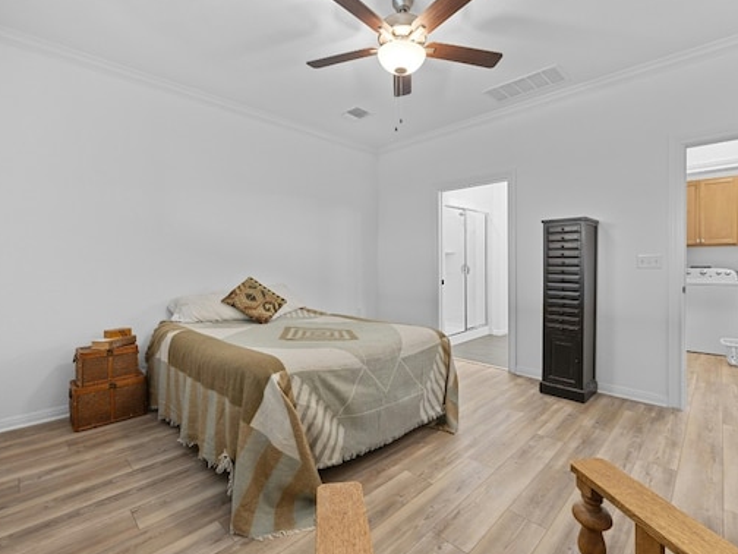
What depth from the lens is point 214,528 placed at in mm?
1668

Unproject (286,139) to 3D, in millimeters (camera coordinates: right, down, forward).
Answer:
(-910, -1521, 4140)

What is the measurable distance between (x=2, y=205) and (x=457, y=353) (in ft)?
14.6

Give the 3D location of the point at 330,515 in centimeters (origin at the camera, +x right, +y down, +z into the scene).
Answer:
(-7, 44, 71)

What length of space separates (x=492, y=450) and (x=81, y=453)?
8.08ft

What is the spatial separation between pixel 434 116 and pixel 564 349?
265 centimetres

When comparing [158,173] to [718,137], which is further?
[158,173]

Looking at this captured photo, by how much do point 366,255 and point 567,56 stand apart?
3036mm

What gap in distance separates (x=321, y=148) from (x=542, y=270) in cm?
283

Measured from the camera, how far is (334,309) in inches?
183

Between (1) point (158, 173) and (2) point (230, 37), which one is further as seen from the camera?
(1) point (158, 173)

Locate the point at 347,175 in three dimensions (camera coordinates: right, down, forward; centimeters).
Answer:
(-27, -131, 478)

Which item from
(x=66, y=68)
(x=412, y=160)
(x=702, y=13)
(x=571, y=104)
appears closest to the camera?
(x=702, y=13)

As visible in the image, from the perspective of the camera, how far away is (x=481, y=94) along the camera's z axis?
3440 millimetres

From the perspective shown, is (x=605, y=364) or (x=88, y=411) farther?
(x=605, y=364)

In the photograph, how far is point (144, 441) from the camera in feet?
8.06

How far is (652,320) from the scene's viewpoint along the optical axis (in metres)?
2.99

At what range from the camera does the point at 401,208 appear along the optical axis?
487cm

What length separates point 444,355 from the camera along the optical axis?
8.72ft

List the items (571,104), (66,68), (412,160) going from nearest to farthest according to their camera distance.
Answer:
1. (66,68)
2. (571,104)
3. (412,160)

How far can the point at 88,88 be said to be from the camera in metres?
2.90

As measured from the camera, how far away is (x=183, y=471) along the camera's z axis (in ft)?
6.96

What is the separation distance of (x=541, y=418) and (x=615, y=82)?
2806 mm
